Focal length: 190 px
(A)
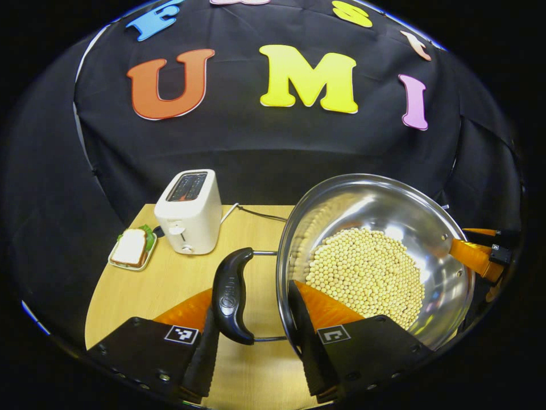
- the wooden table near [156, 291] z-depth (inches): 12
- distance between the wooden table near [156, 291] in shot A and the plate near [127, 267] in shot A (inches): 5
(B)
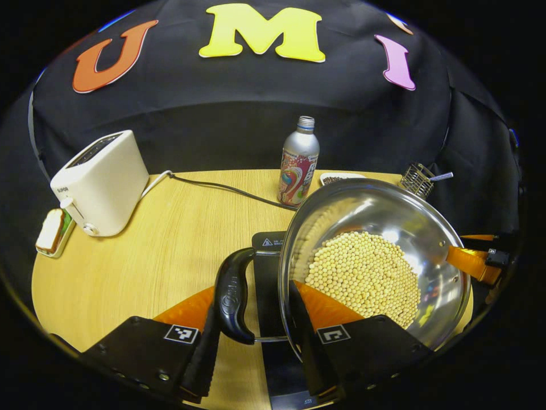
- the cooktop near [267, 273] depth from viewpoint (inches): 8
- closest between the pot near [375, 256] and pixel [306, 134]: pot near [375, 256]
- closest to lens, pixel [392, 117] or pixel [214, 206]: pixel [214, 206]
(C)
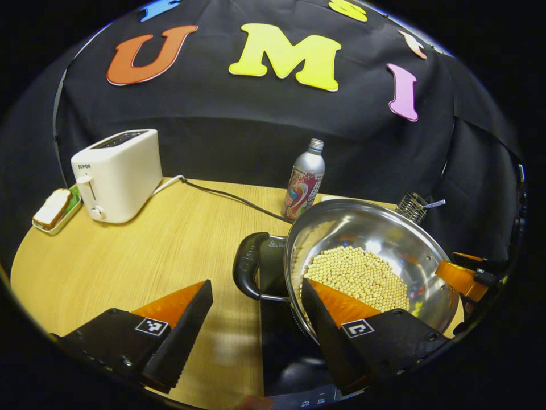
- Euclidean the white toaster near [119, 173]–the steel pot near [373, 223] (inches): 17
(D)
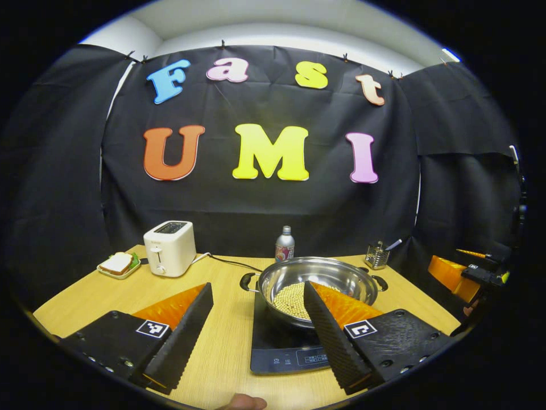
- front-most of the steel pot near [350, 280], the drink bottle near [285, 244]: steel pot
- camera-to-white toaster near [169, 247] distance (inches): 18
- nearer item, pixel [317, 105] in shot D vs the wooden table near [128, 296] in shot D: wooden table near [128, 296] in shot D
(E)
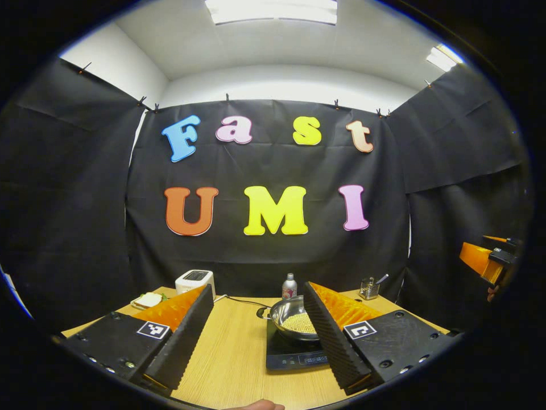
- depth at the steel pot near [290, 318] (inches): 18
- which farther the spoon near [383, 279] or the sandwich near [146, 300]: spoon
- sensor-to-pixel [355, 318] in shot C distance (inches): 3
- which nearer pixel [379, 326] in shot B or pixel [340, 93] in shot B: pixel [379, 326] in shot B
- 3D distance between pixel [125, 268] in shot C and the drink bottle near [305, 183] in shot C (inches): 14
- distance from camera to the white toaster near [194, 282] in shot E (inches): 23
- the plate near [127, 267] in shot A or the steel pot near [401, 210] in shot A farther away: plate
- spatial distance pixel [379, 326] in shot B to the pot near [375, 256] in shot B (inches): 7
